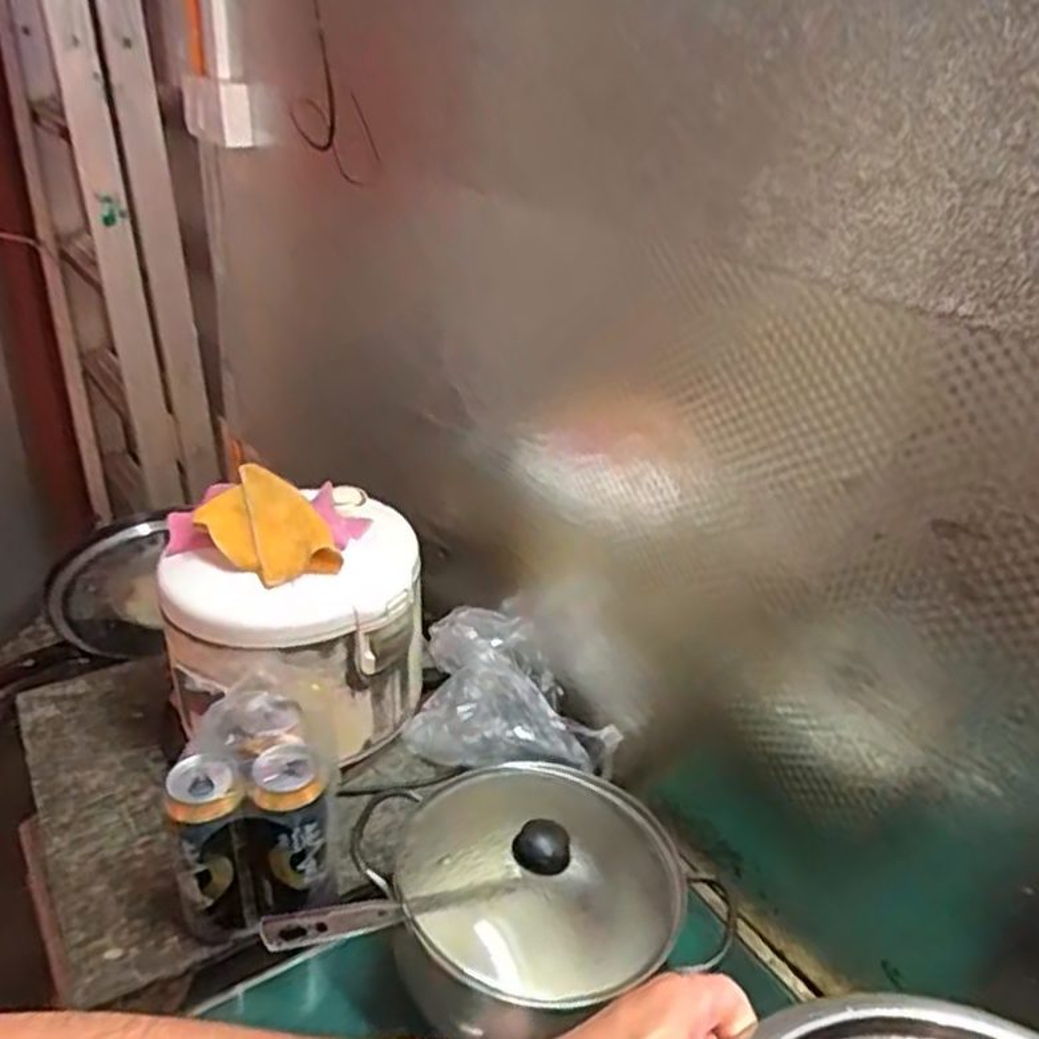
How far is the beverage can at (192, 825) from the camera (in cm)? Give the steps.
Edges: (198, 752), (215, 943)
Actual span ≈ 16.2 cm
Span in the image = √((215 − 198)² + (943 − 752)²) = 192 px
Focal length ≈ 890 px
Distance = focal length × actual span / span in the image = 890 × 16.2 / 192 = 75.1 cm
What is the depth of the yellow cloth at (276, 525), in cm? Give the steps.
Edges: (240, 467), (337, 572)
Actual span ≈ 14.0 cm
Span in the image = √((337 − 240)² + (572 − 467)²) = 143 px
Distance = focal length × actual span / span in the image = 890 × 14.0 / 143 = 87.1 cm
